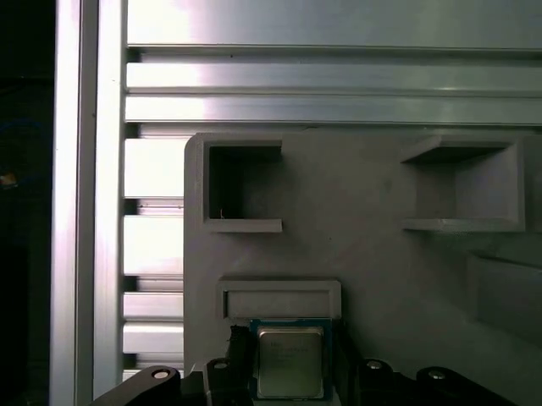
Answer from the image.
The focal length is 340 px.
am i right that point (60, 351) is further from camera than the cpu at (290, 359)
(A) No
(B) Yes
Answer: B
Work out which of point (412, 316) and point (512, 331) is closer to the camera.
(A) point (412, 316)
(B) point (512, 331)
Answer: B
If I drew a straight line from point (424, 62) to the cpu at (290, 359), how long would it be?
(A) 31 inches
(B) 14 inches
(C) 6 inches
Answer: C
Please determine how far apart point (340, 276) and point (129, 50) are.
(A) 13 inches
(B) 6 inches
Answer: B
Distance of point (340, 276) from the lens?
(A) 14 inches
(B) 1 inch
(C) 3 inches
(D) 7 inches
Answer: D
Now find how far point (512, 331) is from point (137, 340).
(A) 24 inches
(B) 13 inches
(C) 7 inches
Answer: C
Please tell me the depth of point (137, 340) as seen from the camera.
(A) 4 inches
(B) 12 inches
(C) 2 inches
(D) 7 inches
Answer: D
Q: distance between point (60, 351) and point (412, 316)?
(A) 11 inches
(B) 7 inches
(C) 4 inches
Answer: B
